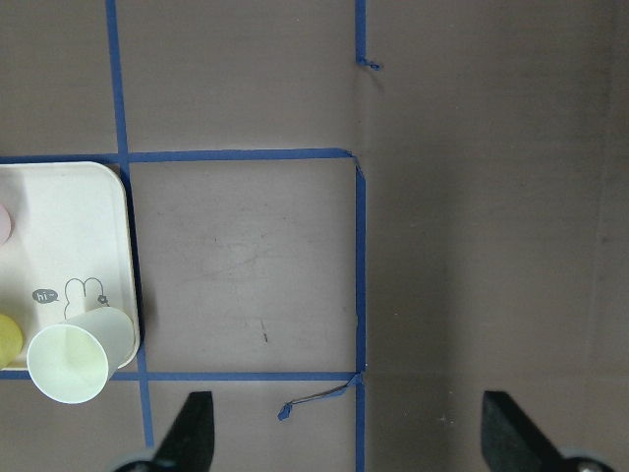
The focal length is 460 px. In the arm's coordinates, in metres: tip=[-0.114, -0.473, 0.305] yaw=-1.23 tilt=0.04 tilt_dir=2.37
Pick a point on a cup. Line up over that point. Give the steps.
Cup: at (75, 354)
Spot straight below the gripper: (341, 253)
Error right in the image ~ -0.279 m
Error up in the image ~ -0.099 m
Image right, in the arm's axes = (cos(yaw), sin(yaw)) = (cos(-1.23), sin(-1.23)) = (0.334, -0.942)
Image up, in the arm's axes = (-sin(yaw), cos(yaw)) = (0.942, 0.334)
Move = error right * image right + error up * image up = -0.279 * (0.334, -0.942) + (-0.099) * (0.942, 0.334) = (-0.186, 0.230) m
Goal = tip + move = (-0.114, -0.473) + (-0.186, 0.230) = (-0.300, -0.243) m
Distance to move = sqrt((-0.186)**2 + 0.230**2) = 0.296 m
Already lined up (within 0.02 m)? 0.296 >= 0.02, so no
